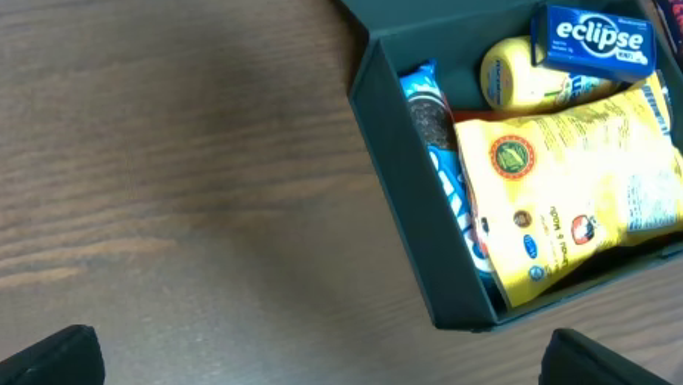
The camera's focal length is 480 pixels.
Point (494, 334) is how far from the camera? -> Roughly 338 mm.
Point (530, 176) is how far from the camera? -> Roughly 293 mm.
Point (527, 294) is how far from the camera? -> Roughly 290 mm.
Point (289, 21) is how far from the camera? -> Roughly 375 mm.
Point (475, 244) is how far from the camera? -> Roughly 292 mm.
Point (440, 154) is how far from the camera? -> Roughly 312 mm.
Kindly provide the distance between point (494, 334) and point (31, 98). -> Roughly 363 mm.
